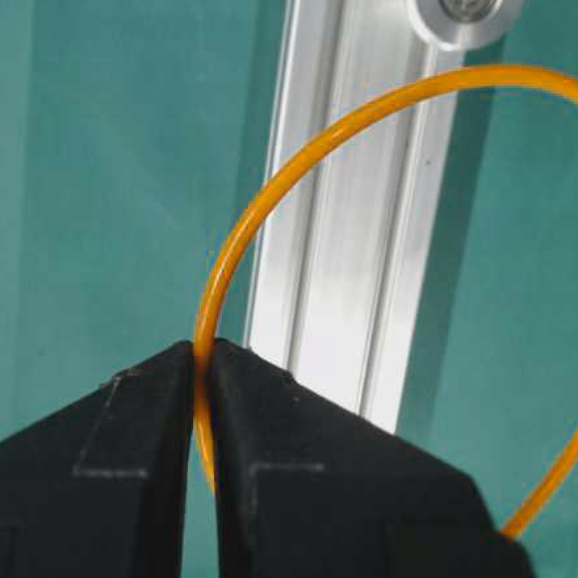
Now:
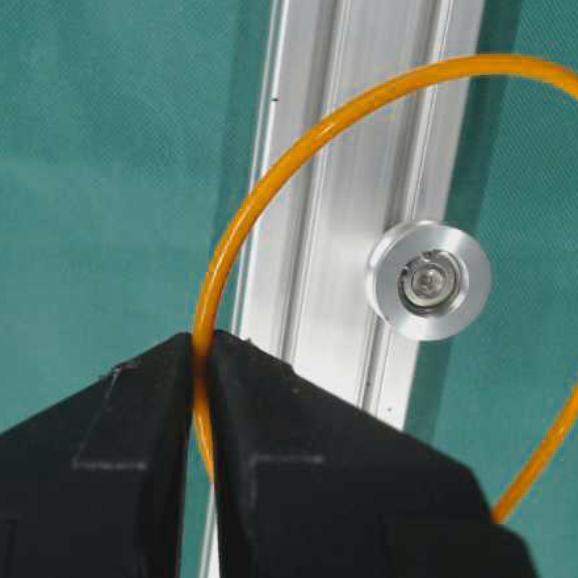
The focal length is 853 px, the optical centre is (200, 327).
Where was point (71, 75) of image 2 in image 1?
out of view
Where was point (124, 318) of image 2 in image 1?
[158, 55]
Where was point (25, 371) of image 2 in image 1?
[63, 110]
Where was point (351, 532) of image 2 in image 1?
on the gripper
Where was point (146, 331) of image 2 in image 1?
[180, 70]
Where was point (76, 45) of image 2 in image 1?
out of view
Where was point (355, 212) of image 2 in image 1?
out of view
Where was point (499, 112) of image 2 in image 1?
out of view
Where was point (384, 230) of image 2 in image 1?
out of view
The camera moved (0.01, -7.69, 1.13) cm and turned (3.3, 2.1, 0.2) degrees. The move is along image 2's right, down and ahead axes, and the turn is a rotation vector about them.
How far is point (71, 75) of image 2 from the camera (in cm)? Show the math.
In image 1: out of view, so can't triangulate
Estimated depth ≈ 27.5 cm
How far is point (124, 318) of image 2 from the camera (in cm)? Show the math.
In image 1: (158, 55)
Lens distortion: small
With the camera's turn undone = (158, 55) rotated by (-3.3, -2.1, -0.2) degrees = (127, 108)
Shift in y = 108 − 318 = -210 px
Pixels from centre = 108 − 327 = -219 px
Depth = (focal length × move down − pixels from centre × move ahead) ÷ shift = (853 × (-7.69) − (-219) × 1.13) ÷ (-210) = (-6559.57 − (-247.47)) ÷ (-210) = -6312.1 ÷ (-210) = 30.1 cm
